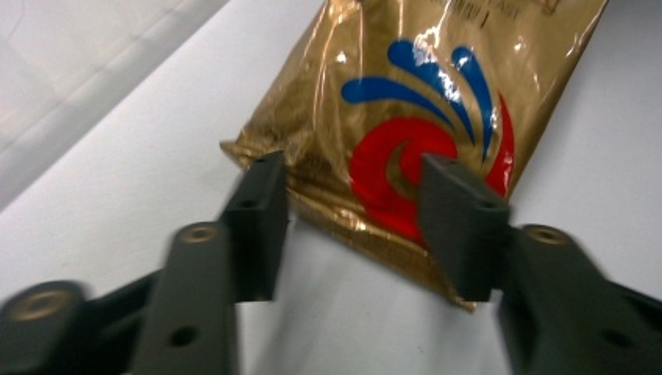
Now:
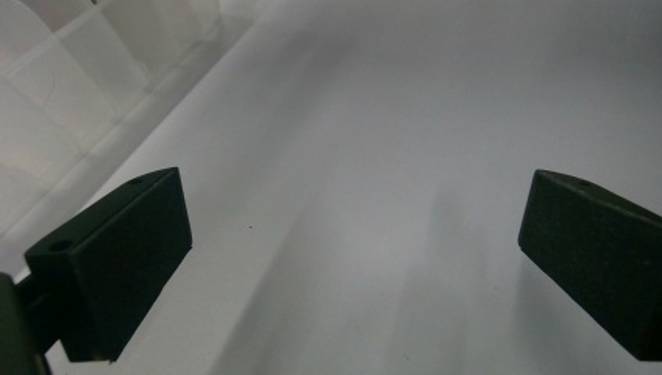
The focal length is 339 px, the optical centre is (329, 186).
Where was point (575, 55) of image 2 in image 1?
[602, 40]
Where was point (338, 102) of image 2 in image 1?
hidden
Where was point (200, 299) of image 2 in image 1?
hidden
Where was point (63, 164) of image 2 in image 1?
[33, 111]
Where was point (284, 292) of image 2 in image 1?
[287, 271]
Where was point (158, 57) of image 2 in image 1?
out of view
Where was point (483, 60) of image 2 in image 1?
hidden
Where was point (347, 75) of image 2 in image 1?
hidden
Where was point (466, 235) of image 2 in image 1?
hidden
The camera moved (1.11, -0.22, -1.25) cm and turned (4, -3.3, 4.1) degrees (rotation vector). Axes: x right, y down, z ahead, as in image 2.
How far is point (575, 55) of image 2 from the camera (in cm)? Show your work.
Match in image 1: (602, 40)
Lens distortion: small
Without the rotation = (602, 40) rotated by (-4, 3.3, -4.1) degrees = (616, 41)
Parallax in x = 616 − 575 = 41 px
Pixels from centre = 616 − 329 = 287 px
Depth = (focal length × move right − pixels from centre × move ahead) / parallax = (339 × 1.11 − 287 × (-1.25)) / 41 = (376.29 − (-358.75)) / 41 = 735.04 / 41 = 17.9 cm
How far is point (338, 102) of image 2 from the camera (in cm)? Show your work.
Match in image 1: hidden, so can't triangulate
Estimated depth ≈ 17.4 cm
